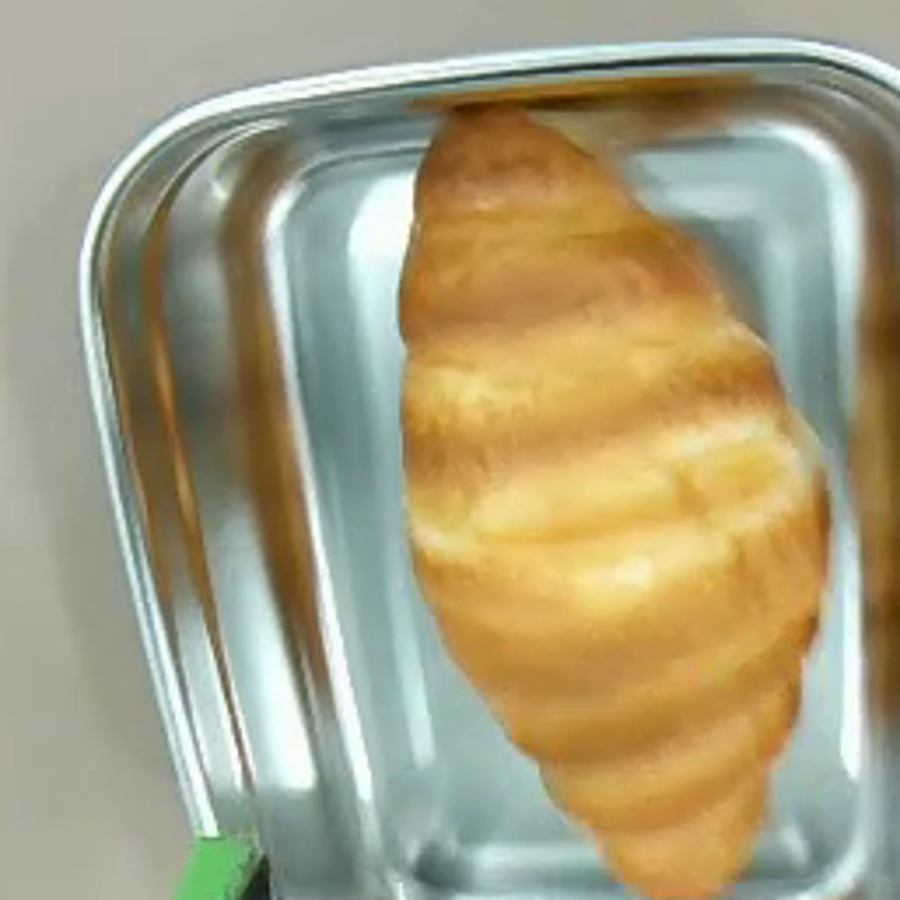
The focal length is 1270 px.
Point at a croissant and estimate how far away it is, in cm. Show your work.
Pixel: (611, 544)
Edge pixels: (408, 511), (824, 502)
Size in the image = √((824 − 408)² + (511 − 502)²) = 416 px
Actual size ≈ 6.5 cm
Depth = focal length × actual size ÷ size in the image = 1270 × 6.5 ÷ 416 = 19.8 cm
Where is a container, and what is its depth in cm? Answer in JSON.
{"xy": [134, 523], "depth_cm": 17.7}
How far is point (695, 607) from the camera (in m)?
0.190
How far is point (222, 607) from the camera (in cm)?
20.7
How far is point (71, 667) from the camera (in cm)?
25.2
